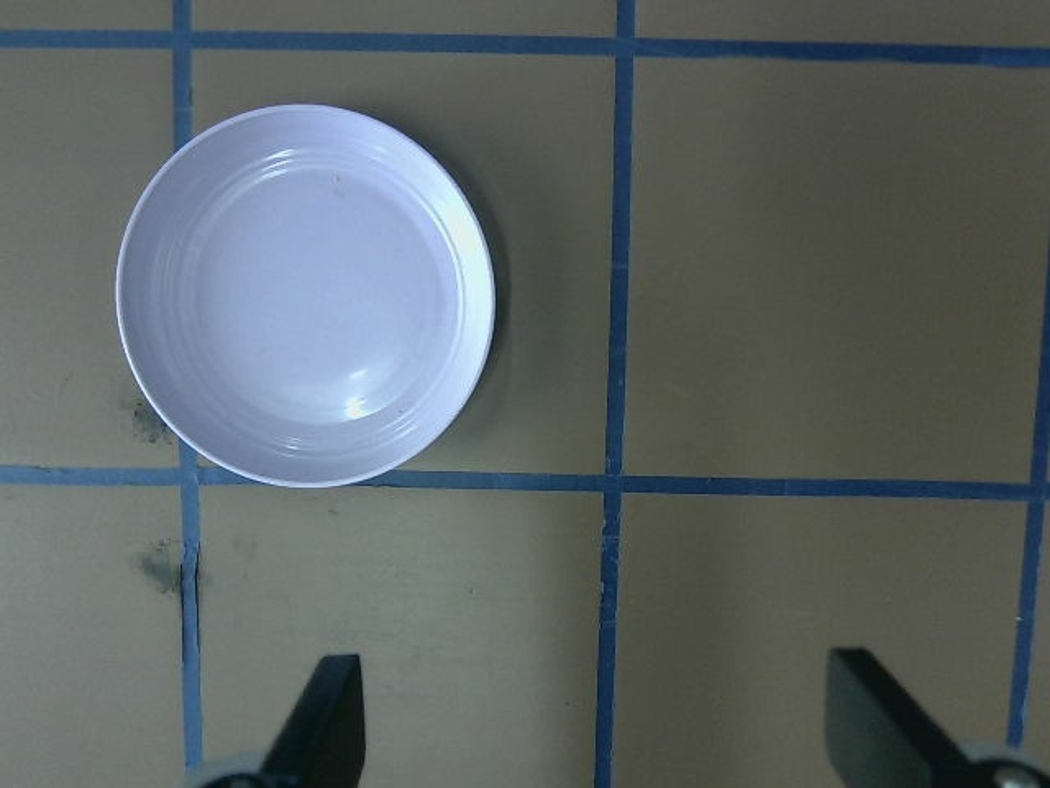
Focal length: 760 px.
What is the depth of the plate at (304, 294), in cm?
39.7
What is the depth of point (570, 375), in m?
0.426
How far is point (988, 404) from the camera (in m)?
0.427
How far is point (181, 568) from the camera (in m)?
0.436
